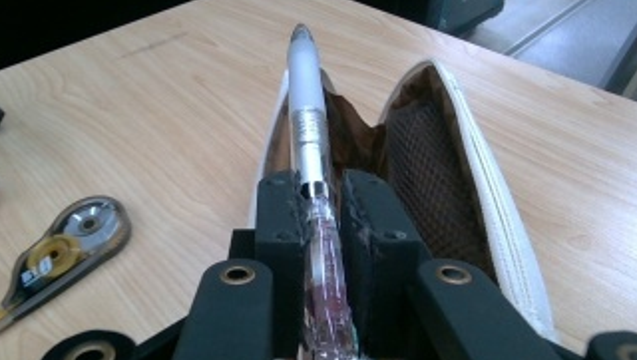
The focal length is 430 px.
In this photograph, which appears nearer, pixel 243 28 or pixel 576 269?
pixel 576 269

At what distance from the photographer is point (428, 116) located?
0.760ft

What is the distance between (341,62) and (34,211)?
303 millimetres

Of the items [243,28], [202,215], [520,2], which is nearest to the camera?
[202,215]

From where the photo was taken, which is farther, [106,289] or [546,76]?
[546,76]

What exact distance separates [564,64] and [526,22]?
0.35 meters

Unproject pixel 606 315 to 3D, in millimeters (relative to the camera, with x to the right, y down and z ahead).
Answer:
(156, 74, 247)

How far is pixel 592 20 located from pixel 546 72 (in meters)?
1.82

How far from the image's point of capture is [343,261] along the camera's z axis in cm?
8.9

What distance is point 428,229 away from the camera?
0.20m

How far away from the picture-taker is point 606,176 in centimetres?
32.7

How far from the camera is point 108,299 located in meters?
0.24

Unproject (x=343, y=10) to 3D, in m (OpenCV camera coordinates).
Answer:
(0.029, -0.206, 0.530)

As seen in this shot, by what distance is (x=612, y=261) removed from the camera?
0.897ft

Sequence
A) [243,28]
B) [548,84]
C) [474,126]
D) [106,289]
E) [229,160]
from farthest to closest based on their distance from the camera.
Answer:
[243,28] > [548,84] > [229,160] > [106,289] > [474,126]

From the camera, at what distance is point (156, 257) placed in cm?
26.7

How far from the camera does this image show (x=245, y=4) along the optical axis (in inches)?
21.42

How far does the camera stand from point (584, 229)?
0.29 metres

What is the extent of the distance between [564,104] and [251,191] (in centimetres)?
28.3

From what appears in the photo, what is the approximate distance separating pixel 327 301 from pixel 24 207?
0.30 meters

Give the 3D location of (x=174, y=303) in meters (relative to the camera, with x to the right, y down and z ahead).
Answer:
(-0.084, 0.071, 0.244)

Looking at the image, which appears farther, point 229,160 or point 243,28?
point 243,28

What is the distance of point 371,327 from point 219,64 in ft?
1.32
